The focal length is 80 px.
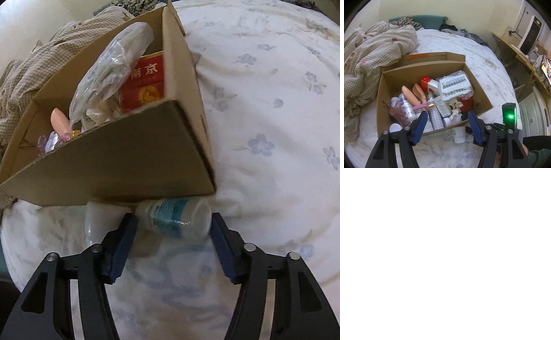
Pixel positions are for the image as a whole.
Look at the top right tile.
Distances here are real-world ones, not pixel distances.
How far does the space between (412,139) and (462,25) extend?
1.161 m

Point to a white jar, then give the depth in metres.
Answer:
[459, 134], 0.199 metres

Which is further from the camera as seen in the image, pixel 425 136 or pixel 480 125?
pixel 425 136

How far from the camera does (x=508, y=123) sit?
0.389 ft

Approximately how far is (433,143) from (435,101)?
0.126m

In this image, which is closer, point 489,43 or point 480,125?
point 480,125

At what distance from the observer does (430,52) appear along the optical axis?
43.5 cm

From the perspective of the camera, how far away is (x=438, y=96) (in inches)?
8.65

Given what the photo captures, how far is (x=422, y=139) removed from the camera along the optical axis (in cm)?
18.7

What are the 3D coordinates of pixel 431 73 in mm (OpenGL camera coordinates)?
(-54, 60, -256)

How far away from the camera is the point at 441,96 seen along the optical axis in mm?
217

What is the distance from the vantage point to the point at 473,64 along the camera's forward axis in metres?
0.448

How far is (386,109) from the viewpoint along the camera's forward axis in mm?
166

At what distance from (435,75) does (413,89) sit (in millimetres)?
91

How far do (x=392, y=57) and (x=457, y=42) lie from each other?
0.595 metres

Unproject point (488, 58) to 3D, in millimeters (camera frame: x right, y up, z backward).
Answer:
(325, 259, -548)

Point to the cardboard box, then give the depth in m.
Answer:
(399,82), 0.228 m

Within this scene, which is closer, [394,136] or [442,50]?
[394,136]

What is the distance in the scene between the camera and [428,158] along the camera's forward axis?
0.158 m
